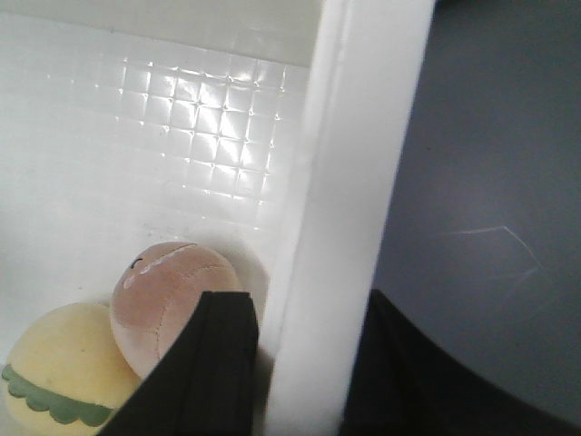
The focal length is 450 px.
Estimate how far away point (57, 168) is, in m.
0.321
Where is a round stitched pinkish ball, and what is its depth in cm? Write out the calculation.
Position in the image: (158, 291)
Edge pixels: (116, 339), (213, 251)
Span in the image = √((213 − 116)² + (339 − 251)²) = 131 px
True span ≈ 7.0 cm
Distance = focal length × true span / span in the image = 450 × 7.0 / 131 = 24.0 cm
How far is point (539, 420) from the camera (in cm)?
6.2
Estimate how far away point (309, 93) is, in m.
0.080
